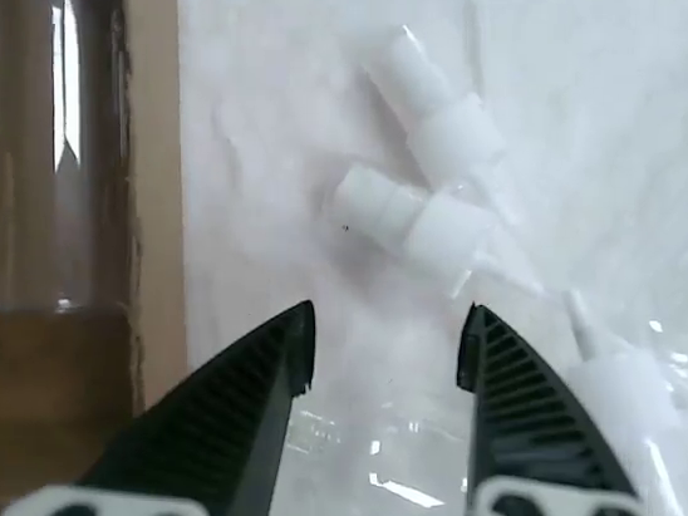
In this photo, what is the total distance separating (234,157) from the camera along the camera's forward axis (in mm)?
168

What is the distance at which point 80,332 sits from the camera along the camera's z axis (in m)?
0.161

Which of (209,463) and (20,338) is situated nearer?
(209,463)

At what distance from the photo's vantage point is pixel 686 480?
0.544ft

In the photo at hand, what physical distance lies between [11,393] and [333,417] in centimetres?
8.9

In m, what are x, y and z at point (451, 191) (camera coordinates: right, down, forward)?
(0.032, -0.020, 0.167)

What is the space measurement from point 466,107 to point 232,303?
0.292 ft

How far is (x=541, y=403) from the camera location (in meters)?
0.102

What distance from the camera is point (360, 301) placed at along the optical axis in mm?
167

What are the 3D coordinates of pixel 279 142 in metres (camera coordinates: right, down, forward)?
(-0.019, -0.034, 0.169)

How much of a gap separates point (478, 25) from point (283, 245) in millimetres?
90

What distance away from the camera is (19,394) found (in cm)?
15.9

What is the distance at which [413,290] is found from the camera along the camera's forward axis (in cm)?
16.6

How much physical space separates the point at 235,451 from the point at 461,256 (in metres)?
0.092

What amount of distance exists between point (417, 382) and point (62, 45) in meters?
0.142

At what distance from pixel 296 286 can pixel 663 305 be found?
4.33 inches

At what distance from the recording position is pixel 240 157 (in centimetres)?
16.8

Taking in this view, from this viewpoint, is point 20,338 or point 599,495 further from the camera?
point 20,338

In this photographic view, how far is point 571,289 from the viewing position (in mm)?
169

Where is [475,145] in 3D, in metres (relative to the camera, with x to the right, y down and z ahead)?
(0.039, -0.033, 0.166)

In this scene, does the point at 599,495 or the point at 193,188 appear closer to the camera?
the point at 599,495
